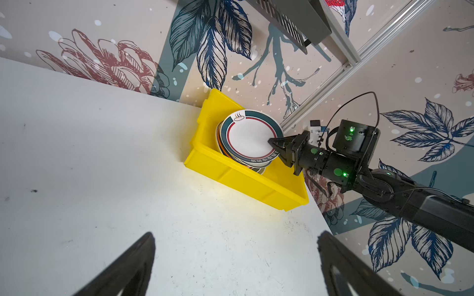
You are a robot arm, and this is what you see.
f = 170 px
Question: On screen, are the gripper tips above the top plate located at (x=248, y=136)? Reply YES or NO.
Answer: NO

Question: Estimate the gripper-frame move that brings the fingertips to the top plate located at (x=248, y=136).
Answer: right by 4.4 cm, down by 11.5 cm, forward by 39.5 cm

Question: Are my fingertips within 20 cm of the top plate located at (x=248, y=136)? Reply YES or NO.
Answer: NO

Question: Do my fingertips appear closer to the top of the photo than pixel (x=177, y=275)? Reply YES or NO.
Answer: YES

